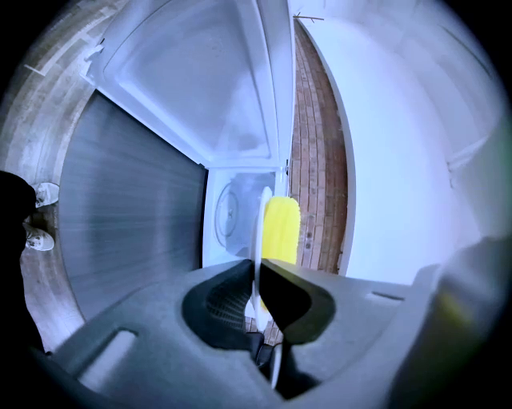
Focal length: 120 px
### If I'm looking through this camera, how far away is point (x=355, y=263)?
It's 54.5 cm away.

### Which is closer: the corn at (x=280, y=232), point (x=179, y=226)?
The nearer one is the corn at (x=280, y=232).

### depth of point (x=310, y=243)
The depth is 72.3 cm.

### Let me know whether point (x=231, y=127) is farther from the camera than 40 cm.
No

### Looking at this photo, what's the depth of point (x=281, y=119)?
Somewhere near 14.5 cm.

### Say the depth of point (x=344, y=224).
67.6 cm, roughly.

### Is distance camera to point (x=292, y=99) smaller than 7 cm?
No

